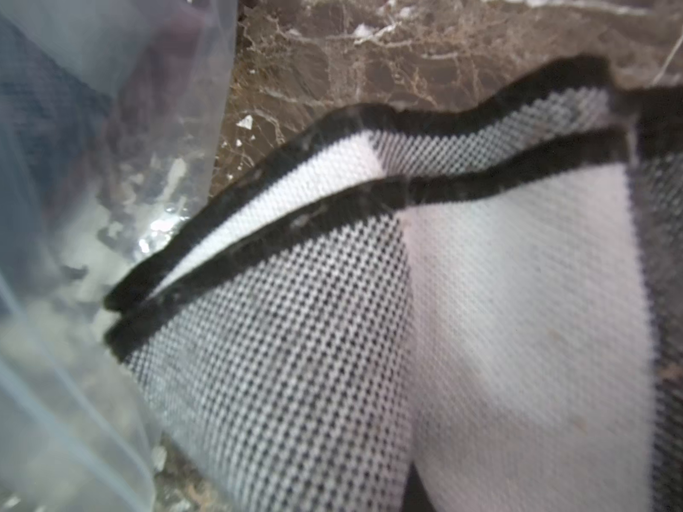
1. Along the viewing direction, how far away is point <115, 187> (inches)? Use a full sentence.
Point <115, 187> appears at a camera distance of 4.6 in.
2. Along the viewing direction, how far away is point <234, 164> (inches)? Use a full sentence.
Point <234, 164> appears at a camera distance of 4.4 in.
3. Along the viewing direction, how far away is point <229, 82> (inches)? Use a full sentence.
Point <229, 82> appears at a camera distance of 4.6 in.
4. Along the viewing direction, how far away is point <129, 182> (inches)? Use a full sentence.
Point <129, 182> appears at a camera distance of 4.6 in.
